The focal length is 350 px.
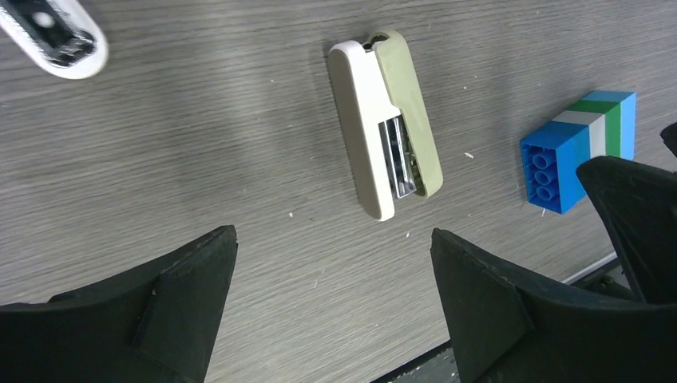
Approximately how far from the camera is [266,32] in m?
0.175

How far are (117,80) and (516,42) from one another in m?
0.256

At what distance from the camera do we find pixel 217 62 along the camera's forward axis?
0.556 ft

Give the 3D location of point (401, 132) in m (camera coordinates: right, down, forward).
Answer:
(0.036, -0.034, 0.198)

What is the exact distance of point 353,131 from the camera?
0.196 metres

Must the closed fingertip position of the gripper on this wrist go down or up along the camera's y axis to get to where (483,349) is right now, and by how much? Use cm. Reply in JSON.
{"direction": "down", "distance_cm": 2.6}

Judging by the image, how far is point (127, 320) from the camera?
73mm

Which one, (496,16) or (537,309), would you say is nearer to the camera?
(537,309)

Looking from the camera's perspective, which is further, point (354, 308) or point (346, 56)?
point (354, 308)

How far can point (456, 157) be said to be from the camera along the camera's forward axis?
0.257m

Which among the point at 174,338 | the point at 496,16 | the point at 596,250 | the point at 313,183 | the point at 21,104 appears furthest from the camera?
the point at 596,250

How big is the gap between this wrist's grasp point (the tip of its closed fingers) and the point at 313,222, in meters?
0.072

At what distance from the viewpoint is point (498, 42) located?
24.2 cm

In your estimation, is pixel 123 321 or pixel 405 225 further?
pixel 405 225

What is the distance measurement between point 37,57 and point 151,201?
7.4 centimetres

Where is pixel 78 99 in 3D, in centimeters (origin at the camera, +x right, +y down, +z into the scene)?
(-11.4, -4.1, 15.0)

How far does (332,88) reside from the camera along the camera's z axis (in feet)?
0.652

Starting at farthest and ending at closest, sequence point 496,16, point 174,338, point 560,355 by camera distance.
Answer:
point 496,16, point 174,338, point 560,355

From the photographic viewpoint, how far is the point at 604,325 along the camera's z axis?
53 millimetres

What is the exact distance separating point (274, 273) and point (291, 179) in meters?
0.062

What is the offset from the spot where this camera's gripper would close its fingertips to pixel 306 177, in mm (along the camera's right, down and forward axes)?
(-16, -27, 60)

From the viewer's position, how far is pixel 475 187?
0.903ft

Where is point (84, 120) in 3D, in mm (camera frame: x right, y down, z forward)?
(-114, -32, 153)

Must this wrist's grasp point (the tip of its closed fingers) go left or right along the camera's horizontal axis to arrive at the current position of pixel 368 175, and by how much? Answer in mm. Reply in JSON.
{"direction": "right", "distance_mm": 21}

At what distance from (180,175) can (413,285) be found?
0.193m

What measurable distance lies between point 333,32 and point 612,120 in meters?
0.242

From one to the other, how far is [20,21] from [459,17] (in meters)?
0.223
